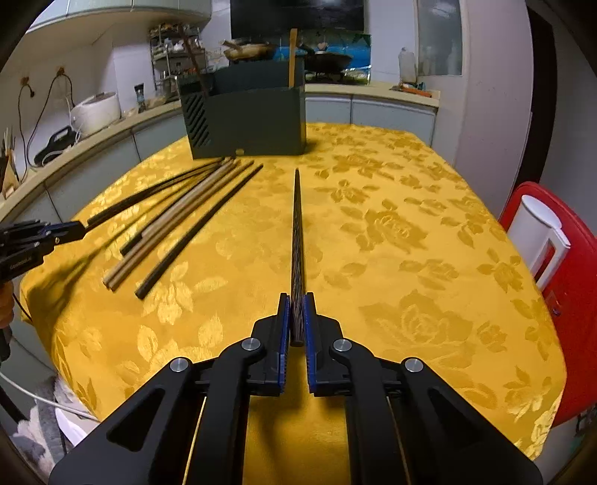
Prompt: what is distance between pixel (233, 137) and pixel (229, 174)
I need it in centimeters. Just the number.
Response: 9.1

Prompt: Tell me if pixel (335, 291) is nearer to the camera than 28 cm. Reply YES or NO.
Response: YES

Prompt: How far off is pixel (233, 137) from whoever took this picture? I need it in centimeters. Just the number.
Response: 34.0

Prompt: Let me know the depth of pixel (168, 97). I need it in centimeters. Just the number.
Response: 103.4

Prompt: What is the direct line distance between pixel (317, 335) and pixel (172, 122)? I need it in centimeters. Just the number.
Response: 116.4

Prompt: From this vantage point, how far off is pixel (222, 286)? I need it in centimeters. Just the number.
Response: 15.6

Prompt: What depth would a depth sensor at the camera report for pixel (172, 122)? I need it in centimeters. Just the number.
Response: 86.7

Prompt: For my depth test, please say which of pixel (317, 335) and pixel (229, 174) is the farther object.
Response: pixel (229, 174)

